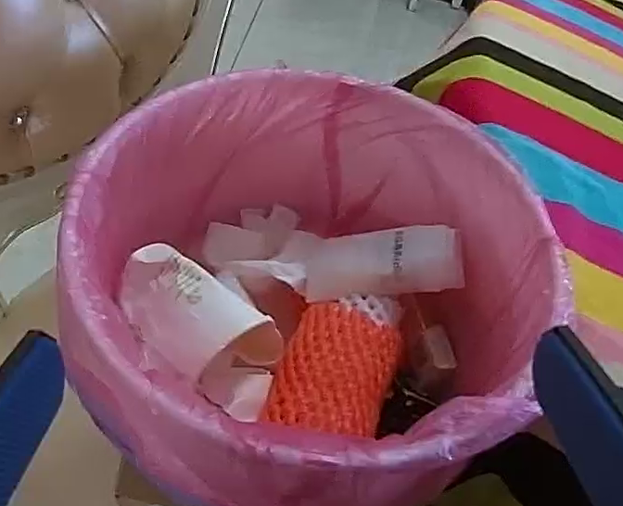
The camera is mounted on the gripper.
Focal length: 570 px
Find the white tube and give the pixel. Don't guess: give "not visible" if it isn't shown.
(384, 262)
Find the pink bag and give the pixel. Don't guess: give "not visible" if it isn't shown.
(200, 428)
From where the camera sits, does the surface at (389, 41) lie nearer than the surface at (69, 122)?
no
Can you see a crumpled paper cup?
yes
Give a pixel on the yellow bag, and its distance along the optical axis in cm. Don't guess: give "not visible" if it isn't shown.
not visible
Which is nearer to us in this shot, the surface at (425, 15) or the surface at (247, 496)?
surface at (247, 496)
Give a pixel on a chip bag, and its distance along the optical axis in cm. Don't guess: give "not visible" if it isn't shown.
not visible
